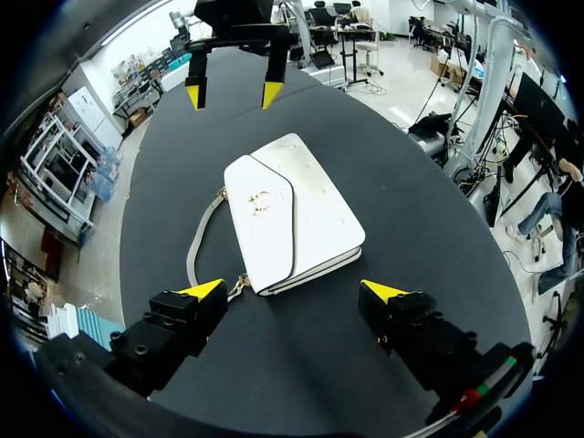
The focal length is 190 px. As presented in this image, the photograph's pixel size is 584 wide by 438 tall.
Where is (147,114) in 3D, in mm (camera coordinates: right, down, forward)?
(-3557, -2522, 3249)

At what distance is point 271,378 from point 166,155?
1.911 ft

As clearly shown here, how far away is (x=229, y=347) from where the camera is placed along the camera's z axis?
8.18 inches

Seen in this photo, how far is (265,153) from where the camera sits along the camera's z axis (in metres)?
0.276

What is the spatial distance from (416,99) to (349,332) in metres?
2.545

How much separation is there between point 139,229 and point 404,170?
1.840 ft

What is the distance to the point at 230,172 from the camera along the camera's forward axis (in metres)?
0.277

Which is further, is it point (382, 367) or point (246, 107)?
point (246, 107)

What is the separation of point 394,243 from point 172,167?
0.511 meters

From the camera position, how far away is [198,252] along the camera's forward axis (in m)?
0.285

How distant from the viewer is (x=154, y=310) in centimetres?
6.7

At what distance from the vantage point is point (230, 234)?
28.9 centimetres

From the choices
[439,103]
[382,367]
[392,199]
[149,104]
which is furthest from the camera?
[149,104]

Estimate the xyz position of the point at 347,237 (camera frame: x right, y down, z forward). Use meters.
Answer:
(0.056, 0.021, 0.188)

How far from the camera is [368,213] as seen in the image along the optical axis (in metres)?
0.262

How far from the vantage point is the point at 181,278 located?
10.58 inches

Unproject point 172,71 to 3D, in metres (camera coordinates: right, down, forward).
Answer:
(-0.926, -1.131, 0.960)

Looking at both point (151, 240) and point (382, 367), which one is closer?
point (382, 367)

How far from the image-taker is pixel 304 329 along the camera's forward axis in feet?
0.677

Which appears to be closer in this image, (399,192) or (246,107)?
(399,192)

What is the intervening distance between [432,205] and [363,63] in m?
2.971

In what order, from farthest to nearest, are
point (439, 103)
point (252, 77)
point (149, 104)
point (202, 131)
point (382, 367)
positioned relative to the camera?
point (149, 104)
point (439, 103)
point (252, 77)
point (202, 131)
point (382, 367)

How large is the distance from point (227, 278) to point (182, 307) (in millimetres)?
200
